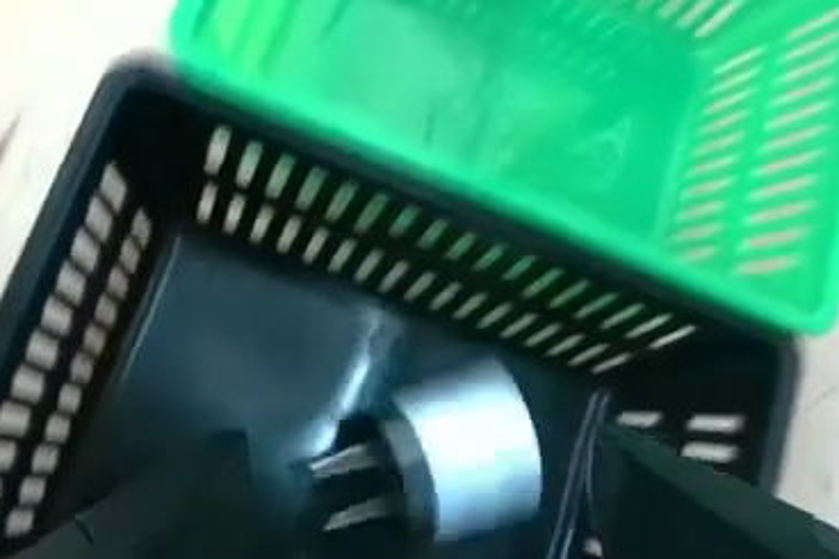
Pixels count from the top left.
wrist cam up-down from the gripper's centerline to the green tray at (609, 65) = Up 2.1 in.
left/right shift for the green tray = Right 2.6 in.
approach-axis distance from the jaw tips to the green tray = 5.4 in.
